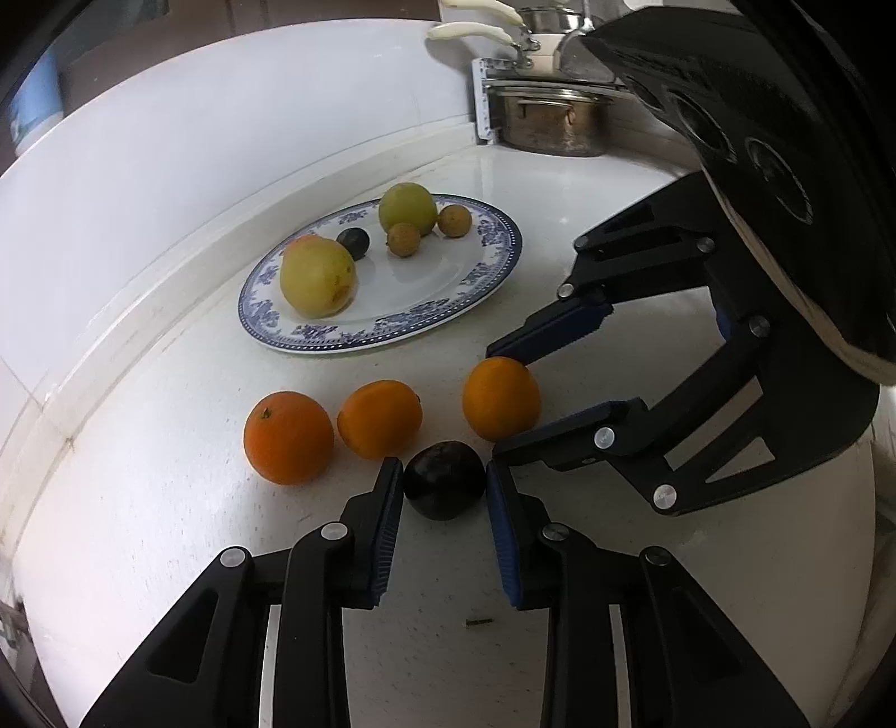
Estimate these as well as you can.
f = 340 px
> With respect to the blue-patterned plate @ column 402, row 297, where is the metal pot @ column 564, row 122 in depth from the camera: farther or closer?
farther
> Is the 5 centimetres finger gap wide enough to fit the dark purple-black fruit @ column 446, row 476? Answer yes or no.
yes
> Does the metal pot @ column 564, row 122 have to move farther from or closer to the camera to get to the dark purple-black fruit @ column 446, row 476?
closer
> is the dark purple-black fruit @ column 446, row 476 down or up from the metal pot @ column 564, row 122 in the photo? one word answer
down
